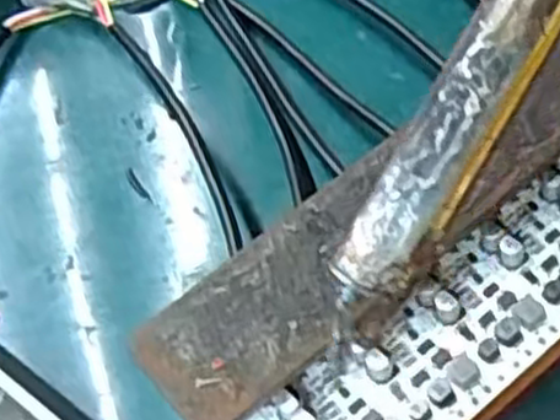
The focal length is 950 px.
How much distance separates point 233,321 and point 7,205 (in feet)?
0.37

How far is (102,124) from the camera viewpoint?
1.046 feet

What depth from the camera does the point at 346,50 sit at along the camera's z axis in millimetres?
322

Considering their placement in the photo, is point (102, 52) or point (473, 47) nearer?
point (473, 47)

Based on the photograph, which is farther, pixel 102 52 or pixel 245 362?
pixel 102 52

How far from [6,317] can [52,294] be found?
0.047 feet

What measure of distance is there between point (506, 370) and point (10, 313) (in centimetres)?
14.8

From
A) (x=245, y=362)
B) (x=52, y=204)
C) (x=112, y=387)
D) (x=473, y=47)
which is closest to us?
(x=473, y=47)

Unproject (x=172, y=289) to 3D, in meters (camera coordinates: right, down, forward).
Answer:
(-0.031, 0.023, 0.284)

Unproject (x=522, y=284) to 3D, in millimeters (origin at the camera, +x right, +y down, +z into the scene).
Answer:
(64, 20, 245)

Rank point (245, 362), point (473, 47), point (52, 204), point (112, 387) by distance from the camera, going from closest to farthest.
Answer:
point (473, 47) → point (245, 362) → point (112, 387) → point (52, 204)

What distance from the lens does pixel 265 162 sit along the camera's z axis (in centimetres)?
30.2

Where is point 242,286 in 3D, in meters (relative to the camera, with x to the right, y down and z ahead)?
(-0.009, 0.019, 0.231)

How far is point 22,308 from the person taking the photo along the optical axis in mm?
289

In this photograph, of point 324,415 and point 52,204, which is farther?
point 52,204

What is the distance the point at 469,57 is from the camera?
0.18 m

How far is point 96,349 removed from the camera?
0.28 meters

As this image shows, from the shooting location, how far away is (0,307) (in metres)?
0.29

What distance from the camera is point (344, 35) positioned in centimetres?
32.4

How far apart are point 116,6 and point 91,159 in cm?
6.3

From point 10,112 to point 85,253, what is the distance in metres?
0.06

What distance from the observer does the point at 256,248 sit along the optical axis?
9.24 inches

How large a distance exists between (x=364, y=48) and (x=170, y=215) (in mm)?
87
